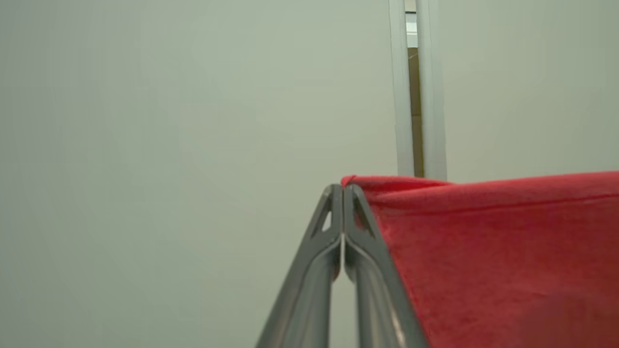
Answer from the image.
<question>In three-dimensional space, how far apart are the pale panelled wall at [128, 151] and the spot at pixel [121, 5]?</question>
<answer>roughly 0.244 meters</answer>
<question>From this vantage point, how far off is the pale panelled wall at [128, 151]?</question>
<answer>roughly 0.488 meters</answer>
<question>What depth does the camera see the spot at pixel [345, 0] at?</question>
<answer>roughly 0.507 meters</answer>
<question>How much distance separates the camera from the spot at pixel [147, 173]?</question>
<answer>roughly 0.487 meters</answer>
